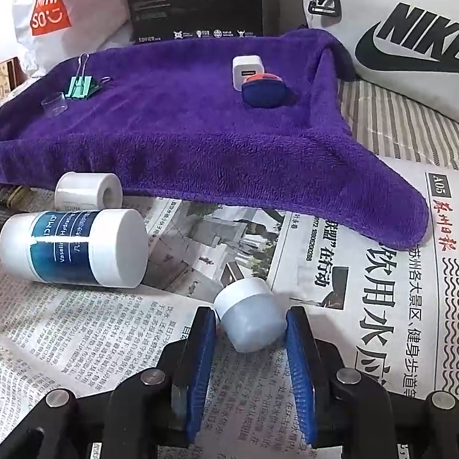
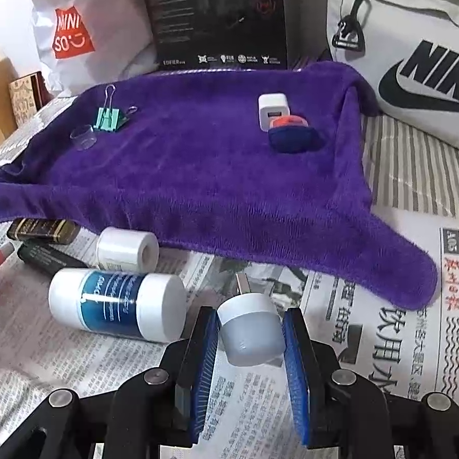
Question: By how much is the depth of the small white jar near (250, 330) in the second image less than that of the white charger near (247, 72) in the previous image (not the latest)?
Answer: 5.6 inches

